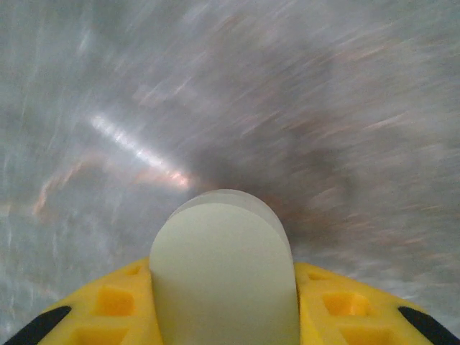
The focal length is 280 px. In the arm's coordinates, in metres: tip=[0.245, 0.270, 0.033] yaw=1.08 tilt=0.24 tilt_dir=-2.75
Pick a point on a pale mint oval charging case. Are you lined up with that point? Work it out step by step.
Pale mint oval charging case: pixel (223, 273)
Going straight down, the gripper lands at: (234, 275)
Gap right in the picture ~ 0.000 m
Gap up in the picture ~ 0.011 m
Picture right, in the arm's axes = (cos(yaw), sin(yaw)) = (cos(1.08), sin(1.08)) = (0.471, 0.882)
Picture up, in the arm's axes = (-sin(yaw), cos(yaw)) = (-0.882, 0.471)
Move = gap right * picture right + gap up * picture up = 0.000 * (0.471, 0.882) + 0.011 * (-0.882, 0.471) = (-0.010, 0.005) m
Goal = tip + move = (0.245, 0.270) + (-0.010, 0.005) = (0.235, 0.275) m
Distance to move = sqrt((-0.010)**2 + 0.005**2) = 0.011 m
Lined up (within 0.02 m)? 0.011 < 0.02, so yes
